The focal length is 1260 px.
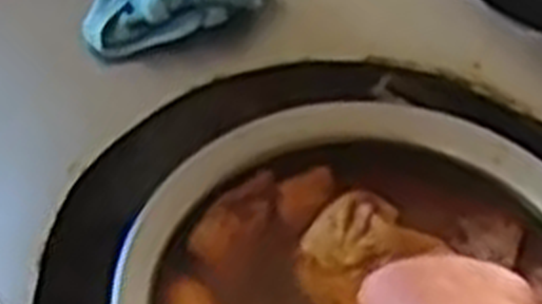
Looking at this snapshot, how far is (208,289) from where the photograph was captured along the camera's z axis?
0.742m

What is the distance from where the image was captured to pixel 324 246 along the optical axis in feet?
2.488

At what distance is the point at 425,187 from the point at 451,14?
115mm

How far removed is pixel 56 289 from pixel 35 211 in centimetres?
30.8

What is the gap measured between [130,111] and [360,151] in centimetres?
14.4

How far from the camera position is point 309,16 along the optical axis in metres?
0.823

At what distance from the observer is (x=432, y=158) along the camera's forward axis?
30.55 inches

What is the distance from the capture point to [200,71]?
0.769m

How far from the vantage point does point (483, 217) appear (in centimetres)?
77.4

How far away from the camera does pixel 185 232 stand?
74.9 cm

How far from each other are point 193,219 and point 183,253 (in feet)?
0.078

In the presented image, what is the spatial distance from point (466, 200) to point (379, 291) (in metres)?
0.163

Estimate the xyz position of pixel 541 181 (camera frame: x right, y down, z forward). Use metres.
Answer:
(0.157, 0.017, 0.757)

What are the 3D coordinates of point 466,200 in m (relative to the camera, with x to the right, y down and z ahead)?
(0.118, 0.029, 0.779)

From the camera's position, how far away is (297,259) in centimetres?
75.8

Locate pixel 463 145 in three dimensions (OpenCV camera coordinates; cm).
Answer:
(11.5, -0.4, 77.2)

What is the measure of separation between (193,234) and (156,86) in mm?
94

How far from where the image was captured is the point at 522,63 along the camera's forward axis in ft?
2.593
